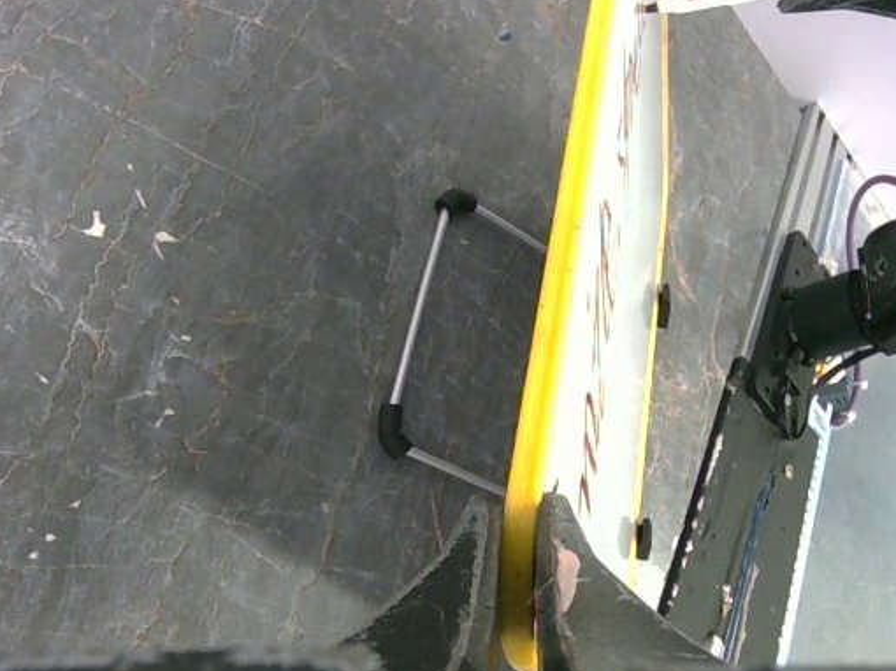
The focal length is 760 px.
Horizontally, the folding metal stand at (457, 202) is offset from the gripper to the left.
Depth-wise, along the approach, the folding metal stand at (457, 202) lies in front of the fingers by 11 inches.
